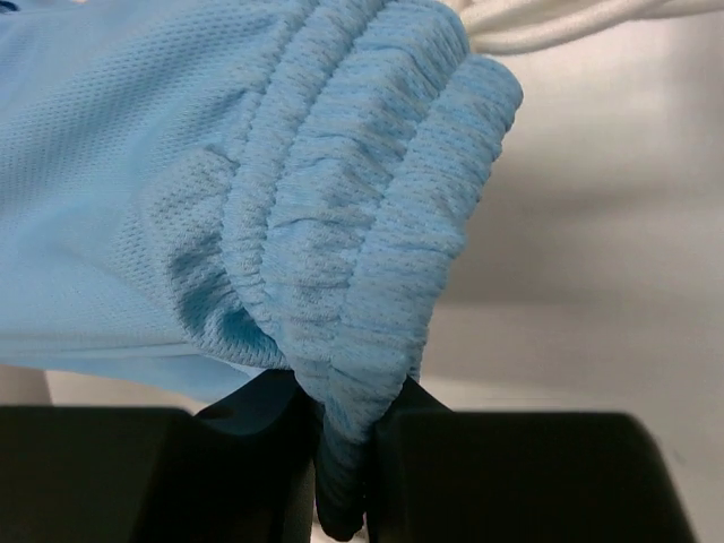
> What is the distance between the camera and pixel column 625, row 327 in centimetres? No need to be exact. Return JSON.
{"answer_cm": 31}
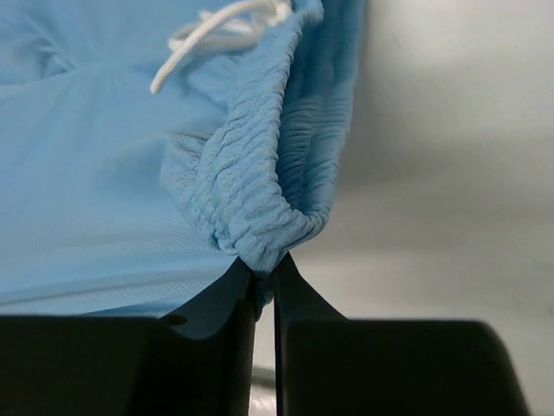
> What is the distance between the camera and pixel column 547, row 361 in centimetres? No need to be exact. Return JSON.
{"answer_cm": 29}
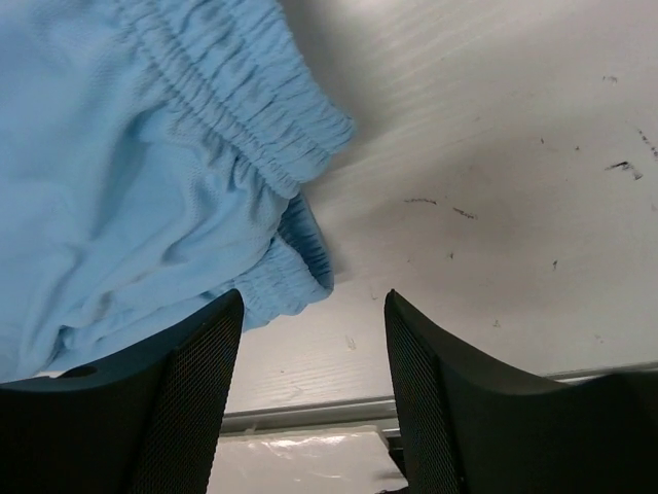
> What is the distance between the camera and pixel column 604, row 233 in centimetres? No need to be exact. Return JSON.
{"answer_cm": 19}
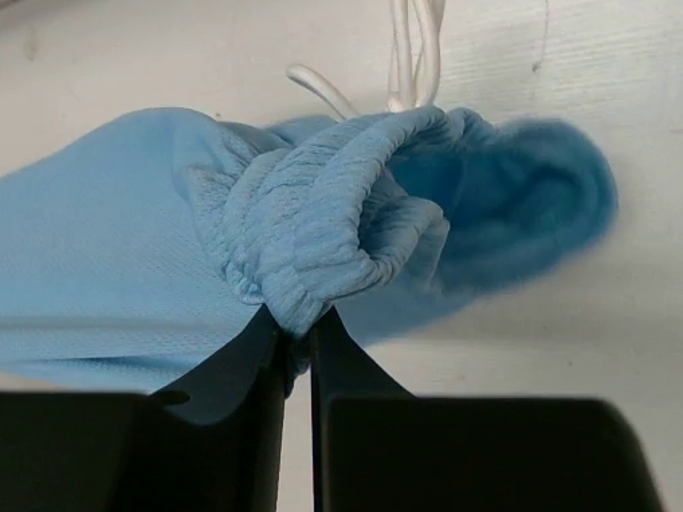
> What is the distance between the camera and pixel column 14, row 153 in centimetres? No need to be exact. Return JSON.
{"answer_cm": 59}
